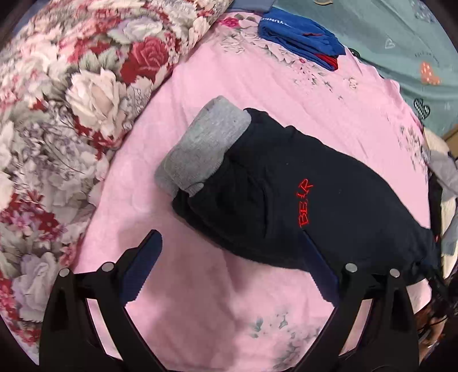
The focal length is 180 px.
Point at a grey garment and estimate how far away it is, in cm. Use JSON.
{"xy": [220, 123], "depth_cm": 14.2}
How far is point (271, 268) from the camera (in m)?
0.158
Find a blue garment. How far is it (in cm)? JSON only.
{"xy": [298, 41], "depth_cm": 27.6}
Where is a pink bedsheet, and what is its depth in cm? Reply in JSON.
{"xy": [209, 309], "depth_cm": 13.0}
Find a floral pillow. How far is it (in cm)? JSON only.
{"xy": [102, 57], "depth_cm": 10.2}
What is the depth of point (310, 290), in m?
0.149
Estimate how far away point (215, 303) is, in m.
0.134
